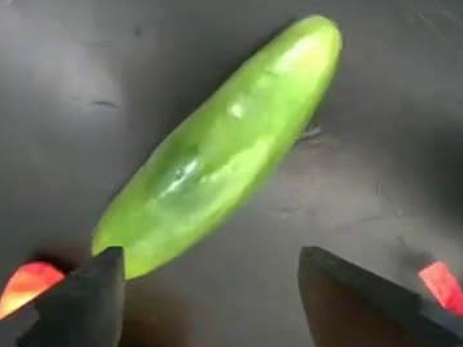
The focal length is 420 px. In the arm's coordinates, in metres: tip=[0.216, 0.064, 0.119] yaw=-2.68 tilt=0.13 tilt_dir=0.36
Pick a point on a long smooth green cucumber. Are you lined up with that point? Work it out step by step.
Long smooth green cucumber: pixel (217, 146)
Going straight down, the gripper lands at: (231, 173)
Gap right in the picture ≈ -0.006 m
Gap up in the picture ≈ 0.012 m
Picture right, in the arm's axes = (cos(yaw), sin(yaw)) = (cos(-2.68), sin(-2.68)) = (-0.895, -0.445)
Picture up, in the arm's axes = (-sin(yaw), cos(yaw)) = (0.445, -0.895)
Move = gap right × picture right + gap up × picture up = -0.006 × (-0.895, -0.445) + 0.012 × (0.445, -0.895) = (0.011, -0.008) m
New position = tip + move = (0.216, 0.064) + (0.011, -0.008) = (0.227, 0.056) m
Distance to move = √(0.011² + (-0.008)²) = 0.014 m
Lined up (within 0.02 m)? 0.014 < 0.02, so yes
